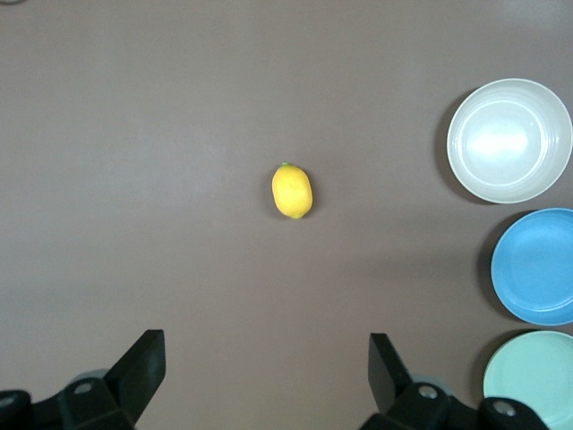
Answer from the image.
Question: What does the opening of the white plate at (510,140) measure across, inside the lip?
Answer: ~18.2 centimeters.

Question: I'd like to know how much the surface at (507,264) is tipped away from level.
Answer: ~8°.

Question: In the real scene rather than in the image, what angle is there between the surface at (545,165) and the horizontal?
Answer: ~21°.

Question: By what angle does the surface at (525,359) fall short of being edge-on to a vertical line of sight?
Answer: ~89°.

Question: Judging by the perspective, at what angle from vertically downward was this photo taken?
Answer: ~5°.

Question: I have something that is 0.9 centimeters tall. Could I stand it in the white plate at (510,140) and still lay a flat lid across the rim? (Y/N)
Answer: Y.

